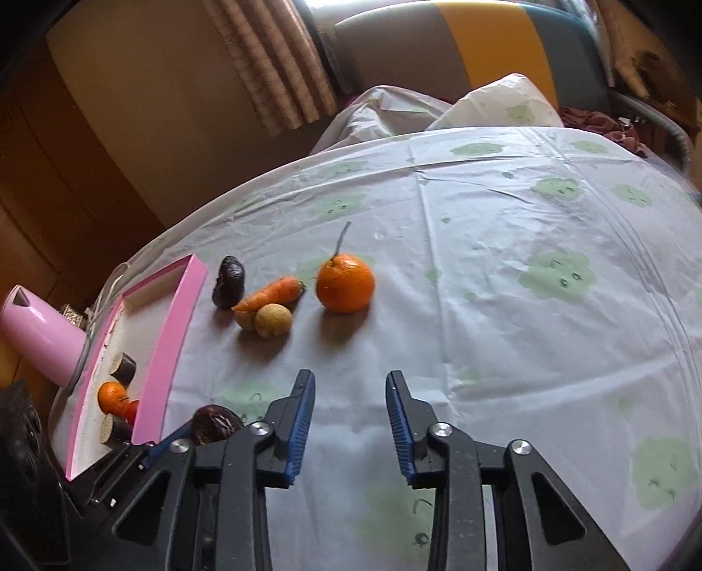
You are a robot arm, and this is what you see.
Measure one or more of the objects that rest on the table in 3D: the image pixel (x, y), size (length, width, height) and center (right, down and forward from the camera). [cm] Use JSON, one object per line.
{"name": "small brown potato", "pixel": [272, 320], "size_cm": [2.7, 1.8, 2.1], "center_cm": [-5.4, 2.7, 18.7]}

